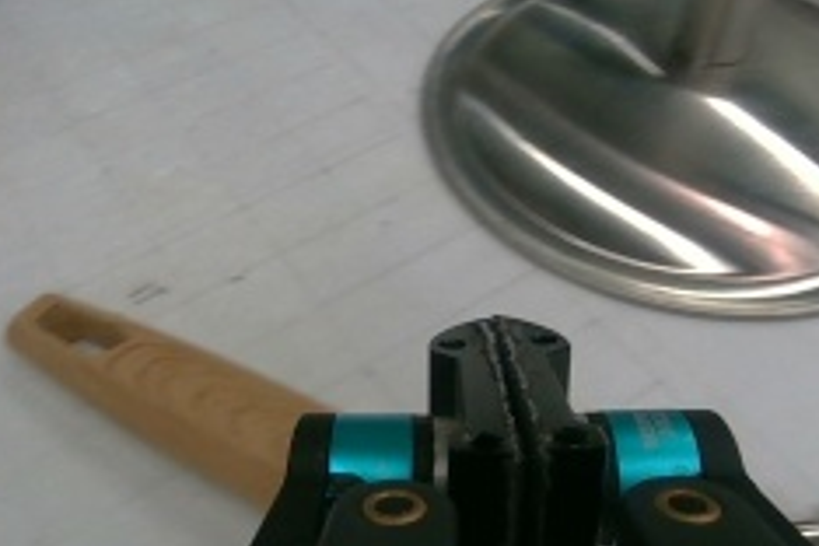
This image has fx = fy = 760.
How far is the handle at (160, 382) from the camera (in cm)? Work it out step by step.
Actual size ≈ 2.0 cm
Edges: (134, 429), (184, 341)
Size in the image = √((184 - 134)² + (429 - 341)²) = 101 px
Depth = focal length · actual size / size in the image = 760 · 2.0 / 101 = 15.0 cm
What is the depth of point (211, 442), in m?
0.139
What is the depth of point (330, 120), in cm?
21.1
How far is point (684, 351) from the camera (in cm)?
16.3
